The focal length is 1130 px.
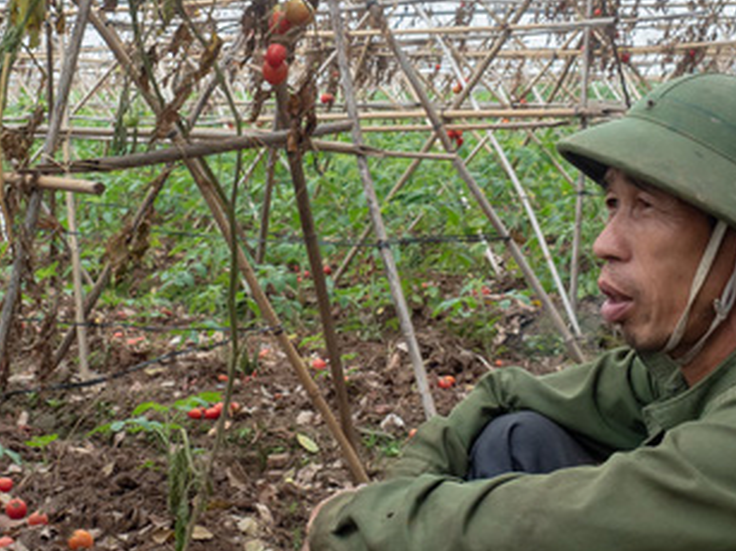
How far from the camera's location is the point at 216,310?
5.95 metres

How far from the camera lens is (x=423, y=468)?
2233 millimetres

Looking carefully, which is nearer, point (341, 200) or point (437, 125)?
point (437, 125)

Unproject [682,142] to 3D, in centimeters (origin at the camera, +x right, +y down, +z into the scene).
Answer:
(51, -22, 188)

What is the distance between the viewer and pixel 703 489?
1.54m

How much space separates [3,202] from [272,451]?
2442mm

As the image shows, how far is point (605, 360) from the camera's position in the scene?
2.30 meters

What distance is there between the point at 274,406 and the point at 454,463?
2.66 meters

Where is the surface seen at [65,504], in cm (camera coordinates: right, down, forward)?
(-101, 76, 371)

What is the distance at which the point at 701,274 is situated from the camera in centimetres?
191

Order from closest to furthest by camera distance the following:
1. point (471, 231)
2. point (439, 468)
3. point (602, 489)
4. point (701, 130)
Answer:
1. point (602, 489)
2. point (701, 130)
3. point (439, 468)
4. point (471, 231)

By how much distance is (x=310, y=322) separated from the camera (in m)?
6.06

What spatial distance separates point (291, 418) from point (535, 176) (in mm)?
5660

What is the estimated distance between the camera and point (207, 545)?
11.5 feet

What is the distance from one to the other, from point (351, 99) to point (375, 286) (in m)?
2.91

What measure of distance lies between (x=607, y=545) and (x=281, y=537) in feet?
7.32

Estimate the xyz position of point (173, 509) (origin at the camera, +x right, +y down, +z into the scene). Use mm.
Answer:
(-565, 678, 3257)

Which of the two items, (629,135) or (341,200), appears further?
(341,200)

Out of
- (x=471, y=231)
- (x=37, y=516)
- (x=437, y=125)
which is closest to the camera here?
(x=37, y=516)

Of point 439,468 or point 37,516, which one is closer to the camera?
point 439,468

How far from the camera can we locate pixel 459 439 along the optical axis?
2.28 metres

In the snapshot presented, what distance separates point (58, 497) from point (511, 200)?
18.3ft

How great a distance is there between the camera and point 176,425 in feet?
12.9
